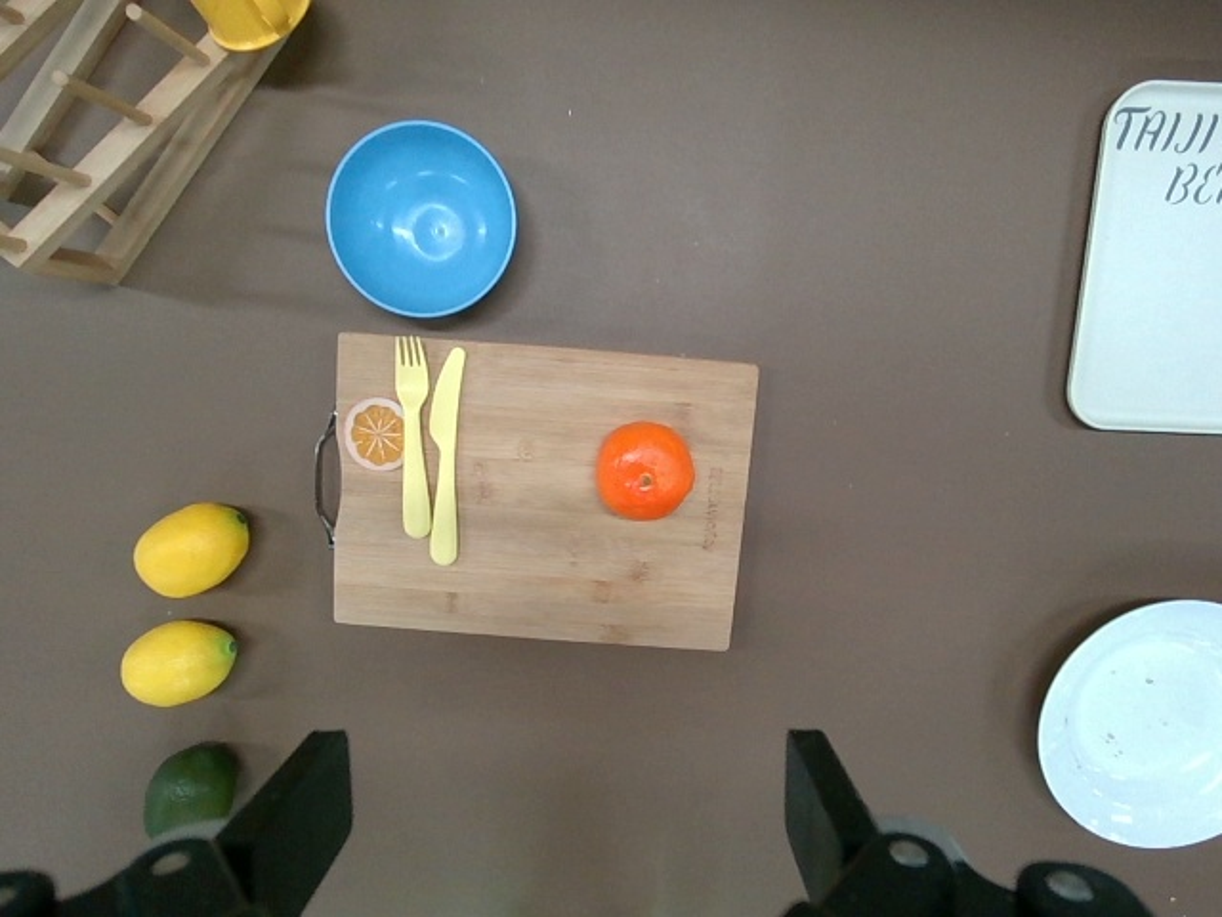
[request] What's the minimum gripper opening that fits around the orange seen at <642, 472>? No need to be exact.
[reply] Around 72mm
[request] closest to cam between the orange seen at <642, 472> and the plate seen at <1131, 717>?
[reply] The orange
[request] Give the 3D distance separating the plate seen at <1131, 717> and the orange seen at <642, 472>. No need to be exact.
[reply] Around 490mm
